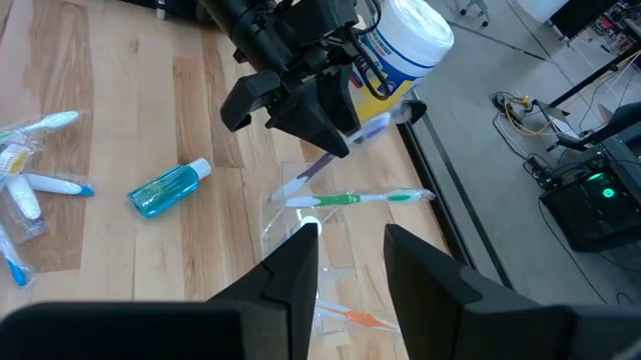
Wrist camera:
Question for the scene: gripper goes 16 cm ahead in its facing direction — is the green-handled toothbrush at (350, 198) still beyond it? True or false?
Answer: true
